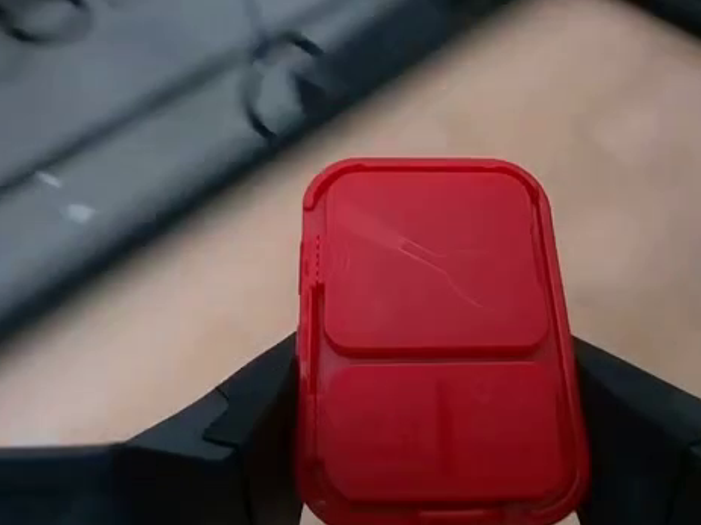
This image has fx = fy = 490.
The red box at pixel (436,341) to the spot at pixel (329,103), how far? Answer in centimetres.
28.9
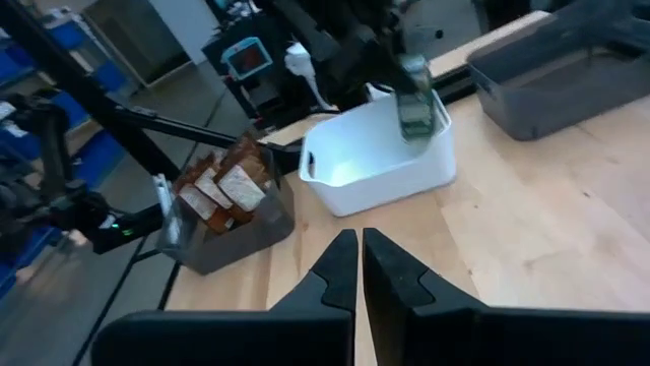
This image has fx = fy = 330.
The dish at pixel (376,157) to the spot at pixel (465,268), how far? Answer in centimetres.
23.7
